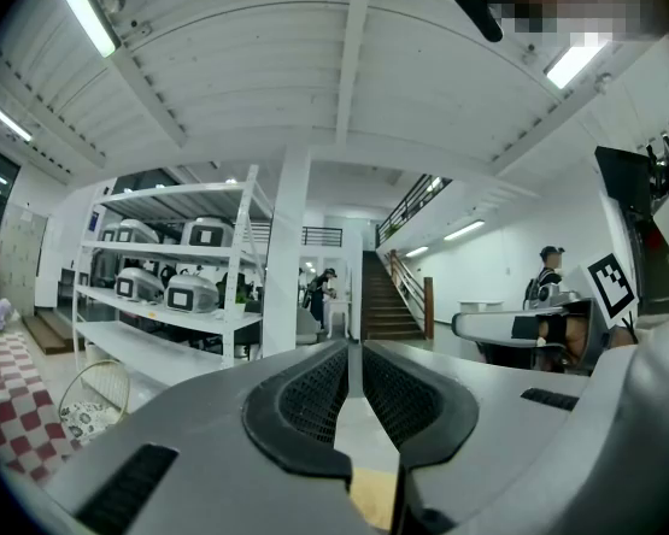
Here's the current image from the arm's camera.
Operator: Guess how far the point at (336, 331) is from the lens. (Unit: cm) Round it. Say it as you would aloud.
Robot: three hundred seventy-two centimetres
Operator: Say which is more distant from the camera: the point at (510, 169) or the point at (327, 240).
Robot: the point at (327, 240)
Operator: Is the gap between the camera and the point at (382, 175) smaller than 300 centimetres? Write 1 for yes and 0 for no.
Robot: 0
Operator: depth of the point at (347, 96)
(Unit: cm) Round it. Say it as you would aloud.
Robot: one hundred nine centimetres
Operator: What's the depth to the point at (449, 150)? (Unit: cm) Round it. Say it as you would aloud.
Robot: one hundred sixty-eight centimetres
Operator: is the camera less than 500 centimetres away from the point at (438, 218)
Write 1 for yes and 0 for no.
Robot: 1
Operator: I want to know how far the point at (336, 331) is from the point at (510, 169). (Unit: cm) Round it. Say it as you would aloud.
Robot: three hundred ninety-seven centimetres
